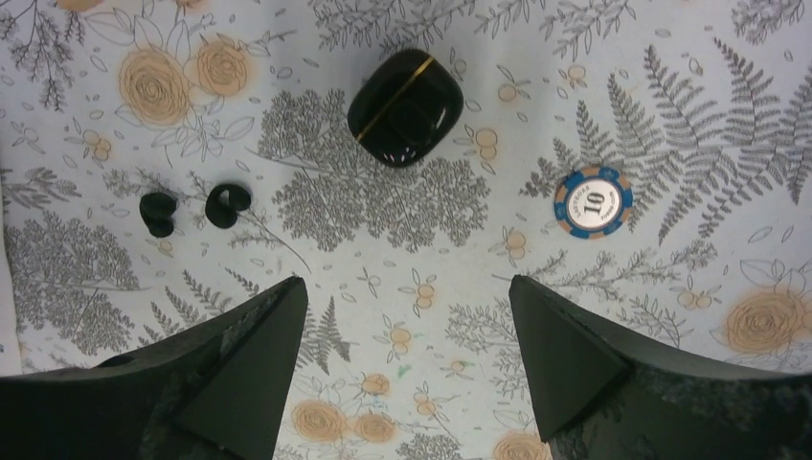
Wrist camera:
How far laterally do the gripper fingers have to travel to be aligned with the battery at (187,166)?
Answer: I don't see a battery.
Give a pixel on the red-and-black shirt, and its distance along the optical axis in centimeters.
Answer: The camera can't see the red-and-black shirt from here.
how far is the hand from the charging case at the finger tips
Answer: Roughly 8.7 cm.
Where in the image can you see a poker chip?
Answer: (594,201)
